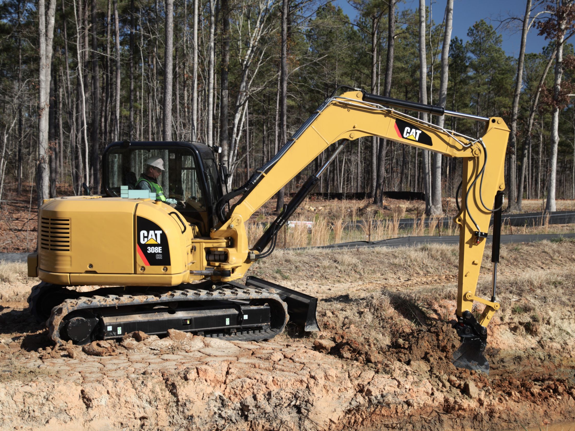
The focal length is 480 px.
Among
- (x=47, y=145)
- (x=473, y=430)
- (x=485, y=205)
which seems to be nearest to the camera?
(x=473, y=430)

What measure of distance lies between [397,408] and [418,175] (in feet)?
175

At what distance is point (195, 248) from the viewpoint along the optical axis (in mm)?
5916

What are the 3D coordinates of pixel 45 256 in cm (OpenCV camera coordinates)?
(-276, 47, 549)

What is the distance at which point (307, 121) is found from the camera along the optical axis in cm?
585

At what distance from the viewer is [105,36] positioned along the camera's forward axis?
1041 inches

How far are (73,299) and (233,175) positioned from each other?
2888 centimetres

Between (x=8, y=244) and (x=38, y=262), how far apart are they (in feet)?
37.6

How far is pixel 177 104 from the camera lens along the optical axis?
23.3 m

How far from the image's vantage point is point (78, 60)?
21854 millimetres

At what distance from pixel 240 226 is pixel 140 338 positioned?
1.73m

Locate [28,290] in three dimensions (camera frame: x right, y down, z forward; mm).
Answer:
(-4595, 1327, 8545)

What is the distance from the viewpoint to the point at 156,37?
26.4m

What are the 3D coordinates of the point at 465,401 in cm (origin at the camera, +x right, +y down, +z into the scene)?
(182, 190, 493)

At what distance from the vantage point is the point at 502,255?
11.2 m

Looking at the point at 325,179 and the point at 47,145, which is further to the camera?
the point at 325,179

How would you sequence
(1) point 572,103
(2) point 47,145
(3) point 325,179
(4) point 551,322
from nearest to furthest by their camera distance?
1. (4) point 551,322
2. (2) point 47,145
3. (1) point 572,103
4. (3) point 325,179

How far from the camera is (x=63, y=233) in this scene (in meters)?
5.33

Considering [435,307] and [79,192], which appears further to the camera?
[79,192]

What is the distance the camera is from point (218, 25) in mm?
21015

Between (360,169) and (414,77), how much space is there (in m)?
15.6

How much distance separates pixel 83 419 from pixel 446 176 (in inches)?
1698

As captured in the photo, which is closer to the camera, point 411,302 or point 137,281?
point 137,281
